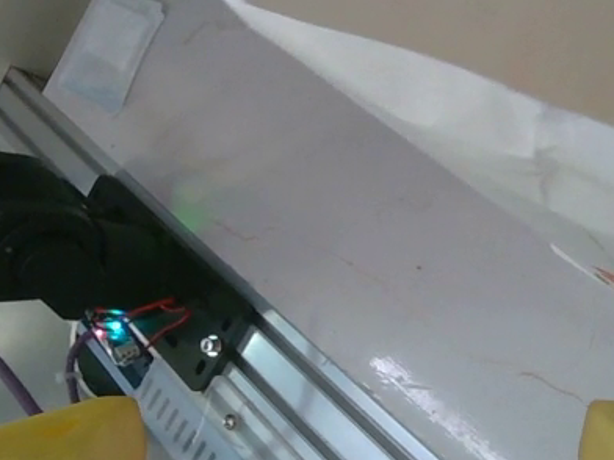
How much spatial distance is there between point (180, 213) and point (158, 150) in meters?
0.061

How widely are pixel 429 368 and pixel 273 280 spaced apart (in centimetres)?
12.2

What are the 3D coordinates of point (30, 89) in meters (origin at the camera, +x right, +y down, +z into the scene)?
(-0.268, -0.137, 0.614)

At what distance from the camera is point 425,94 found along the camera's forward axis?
0.074 metres

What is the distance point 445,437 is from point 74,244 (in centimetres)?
23.3

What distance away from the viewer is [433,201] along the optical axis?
0.354 meters

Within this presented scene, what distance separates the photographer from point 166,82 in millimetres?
504

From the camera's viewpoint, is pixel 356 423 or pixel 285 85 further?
pixel 285 85

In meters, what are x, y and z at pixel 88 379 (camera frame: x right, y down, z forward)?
(-0.169, 0.116, 0.495)

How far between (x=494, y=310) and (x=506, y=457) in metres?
0.074

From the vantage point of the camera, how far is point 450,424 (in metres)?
0.327

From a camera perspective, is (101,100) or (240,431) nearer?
(240,431)

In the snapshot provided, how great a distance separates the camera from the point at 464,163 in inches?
3.21

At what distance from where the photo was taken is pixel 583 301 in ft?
0.979

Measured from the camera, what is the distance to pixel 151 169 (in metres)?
0.495

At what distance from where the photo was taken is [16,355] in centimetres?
55.6

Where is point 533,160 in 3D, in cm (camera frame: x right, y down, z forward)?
(2.5, -0.8, 6.7)

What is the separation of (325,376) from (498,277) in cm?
12.2

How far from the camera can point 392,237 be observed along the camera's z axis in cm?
36.5

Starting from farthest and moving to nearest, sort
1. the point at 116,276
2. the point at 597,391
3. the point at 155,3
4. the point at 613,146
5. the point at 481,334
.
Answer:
1. the point at 155,3
2. the point at 116,276
3. the point at 481,334
4. the point at 597,391
5. the point at 613,146

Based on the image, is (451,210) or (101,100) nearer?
(451,210)

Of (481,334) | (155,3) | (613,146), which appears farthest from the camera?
(155,3)

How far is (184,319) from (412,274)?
0.554ft
